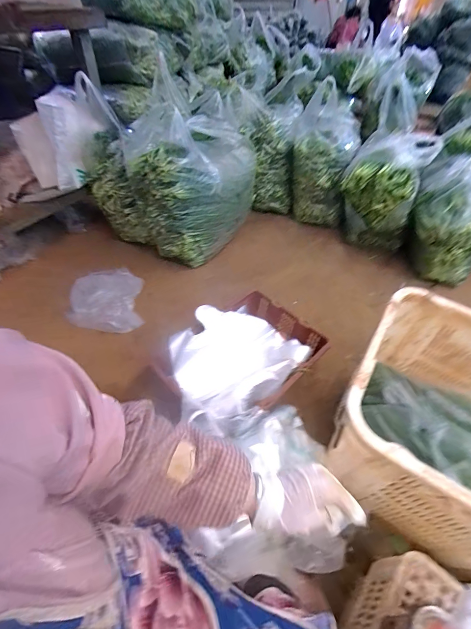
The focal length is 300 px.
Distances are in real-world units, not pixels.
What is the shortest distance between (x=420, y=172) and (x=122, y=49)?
1.302 m

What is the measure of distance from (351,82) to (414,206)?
1291 mm

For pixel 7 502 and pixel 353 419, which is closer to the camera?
pixel 7 502

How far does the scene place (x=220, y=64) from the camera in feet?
5.835

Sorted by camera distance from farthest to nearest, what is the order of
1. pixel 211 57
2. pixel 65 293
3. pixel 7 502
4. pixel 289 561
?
pixel 211 57 > pixel 65 293 > pixel 289 561 > pixel 7 502

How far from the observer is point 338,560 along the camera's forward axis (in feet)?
2.058

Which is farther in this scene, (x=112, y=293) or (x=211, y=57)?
(x=211, y=57)

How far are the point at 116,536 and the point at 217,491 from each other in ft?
0.391

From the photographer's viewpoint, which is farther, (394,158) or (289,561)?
(394,158)

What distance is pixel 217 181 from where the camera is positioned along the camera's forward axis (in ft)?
3.936

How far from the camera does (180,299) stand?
4.169 ft

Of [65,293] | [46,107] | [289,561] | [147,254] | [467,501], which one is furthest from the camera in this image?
[147,254]

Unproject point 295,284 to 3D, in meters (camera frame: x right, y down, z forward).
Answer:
(0.251, -0.125, 1.276)

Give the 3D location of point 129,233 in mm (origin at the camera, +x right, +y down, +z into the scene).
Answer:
(-486, -371, 1386)

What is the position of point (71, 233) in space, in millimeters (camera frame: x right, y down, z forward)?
(-798, -394, 1479)

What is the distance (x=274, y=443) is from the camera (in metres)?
0.667

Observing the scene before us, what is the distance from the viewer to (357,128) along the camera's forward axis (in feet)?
4.917

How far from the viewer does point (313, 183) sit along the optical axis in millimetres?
1421

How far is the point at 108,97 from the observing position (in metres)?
1.312

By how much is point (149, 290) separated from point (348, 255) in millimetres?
909

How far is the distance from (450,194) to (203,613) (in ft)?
4.610

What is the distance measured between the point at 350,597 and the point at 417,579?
18.4 centimetres

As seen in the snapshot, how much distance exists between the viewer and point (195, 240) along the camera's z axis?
1.225m
